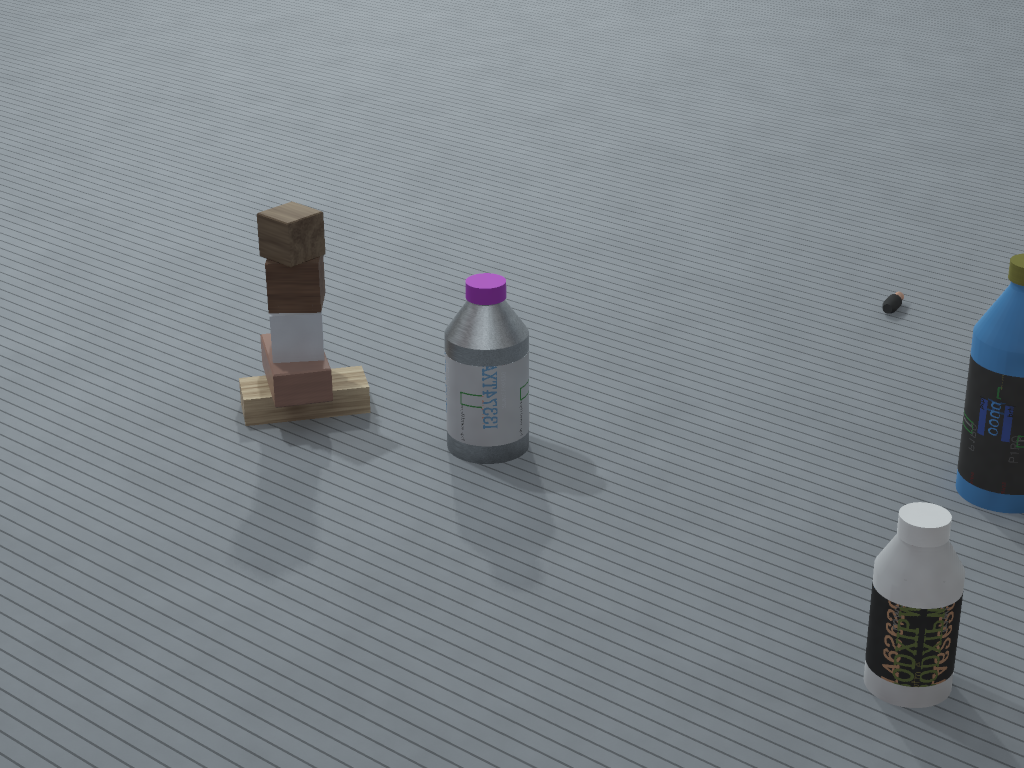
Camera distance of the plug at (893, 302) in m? 1.58
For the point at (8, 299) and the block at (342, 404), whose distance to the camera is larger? point at (8, 299)
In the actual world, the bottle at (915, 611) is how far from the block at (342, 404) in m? 0.54
